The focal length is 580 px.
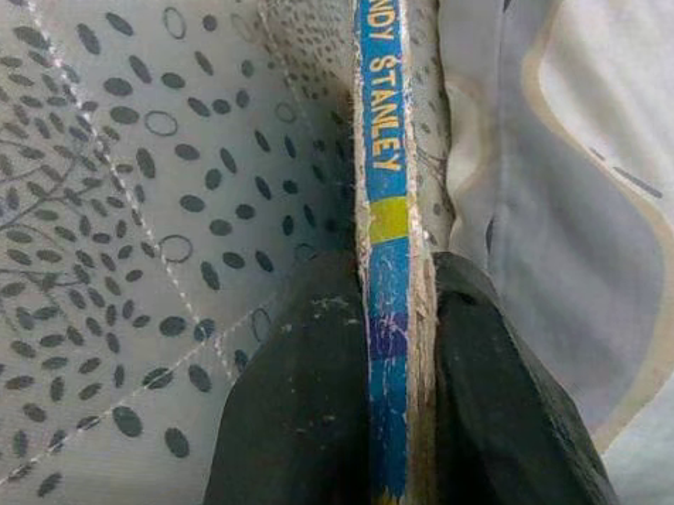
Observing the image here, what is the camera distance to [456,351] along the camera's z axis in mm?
65

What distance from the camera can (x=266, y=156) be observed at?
16.7cm

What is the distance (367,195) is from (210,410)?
0.073 meters

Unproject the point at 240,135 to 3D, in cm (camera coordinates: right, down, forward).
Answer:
(-2.7, -3.3, 16.1)

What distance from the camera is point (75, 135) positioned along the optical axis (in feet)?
0.400

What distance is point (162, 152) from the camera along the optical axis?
0.454ft

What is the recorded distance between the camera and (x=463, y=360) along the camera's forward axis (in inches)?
2.52

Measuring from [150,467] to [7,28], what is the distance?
0.306ft

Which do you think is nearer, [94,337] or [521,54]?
[94,337]

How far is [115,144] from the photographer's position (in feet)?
0.423

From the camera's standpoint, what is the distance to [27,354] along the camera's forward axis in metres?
0.103

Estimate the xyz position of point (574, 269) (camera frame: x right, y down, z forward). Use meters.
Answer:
(0.088, 0.006, 0.213)

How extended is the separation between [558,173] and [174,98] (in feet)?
0.518

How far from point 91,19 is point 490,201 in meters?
0.171

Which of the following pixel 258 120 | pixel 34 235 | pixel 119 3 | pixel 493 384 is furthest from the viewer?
pixel 258 120

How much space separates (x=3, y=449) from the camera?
0.097 metres

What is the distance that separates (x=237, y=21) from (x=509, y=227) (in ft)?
0.445

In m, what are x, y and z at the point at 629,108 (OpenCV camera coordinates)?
(0.114, -0.056, 0.222)

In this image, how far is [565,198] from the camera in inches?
8.93

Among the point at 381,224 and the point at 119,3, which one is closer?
the point at 381,224

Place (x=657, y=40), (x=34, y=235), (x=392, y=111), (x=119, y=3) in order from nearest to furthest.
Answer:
(x=392, y=111) < (x=34, y=235) < (x=119, y=3) < (x=657, y=40)

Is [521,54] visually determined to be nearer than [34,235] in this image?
No

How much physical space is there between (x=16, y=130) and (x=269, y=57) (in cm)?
9.0
